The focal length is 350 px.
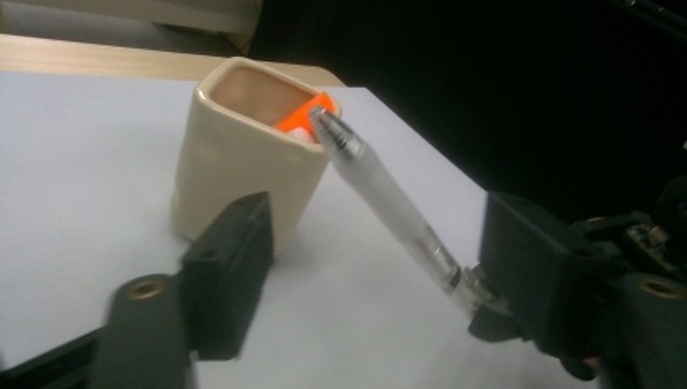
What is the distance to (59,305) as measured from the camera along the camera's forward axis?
0.18m

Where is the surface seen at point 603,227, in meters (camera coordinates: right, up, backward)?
(0.144, -0.018, -0.193)

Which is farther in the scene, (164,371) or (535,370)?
(535,370)

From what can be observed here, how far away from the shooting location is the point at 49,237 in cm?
20.1

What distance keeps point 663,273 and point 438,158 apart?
1.229 ft

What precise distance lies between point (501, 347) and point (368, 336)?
5.18 inches

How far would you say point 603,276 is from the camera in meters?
0.07

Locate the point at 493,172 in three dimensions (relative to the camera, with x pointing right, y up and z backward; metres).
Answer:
(0.453, 0.067, -1.065)

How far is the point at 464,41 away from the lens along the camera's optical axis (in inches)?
41.55

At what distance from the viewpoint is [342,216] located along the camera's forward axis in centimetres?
33.2

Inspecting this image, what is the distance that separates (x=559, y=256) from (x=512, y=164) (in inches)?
41.77

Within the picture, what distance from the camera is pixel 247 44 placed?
2.00 metres

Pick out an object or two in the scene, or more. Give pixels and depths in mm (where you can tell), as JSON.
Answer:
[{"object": "cup", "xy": [235, 153], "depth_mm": 187}, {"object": "pen", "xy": [381, 190]}]

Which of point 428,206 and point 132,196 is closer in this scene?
point 132,196

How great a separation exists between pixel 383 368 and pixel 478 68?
3.332 ft

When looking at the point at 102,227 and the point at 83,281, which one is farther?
the point at 102,227

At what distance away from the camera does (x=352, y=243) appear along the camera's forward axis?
0.31 metres

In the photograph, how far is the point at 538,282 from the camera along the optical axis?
75mm
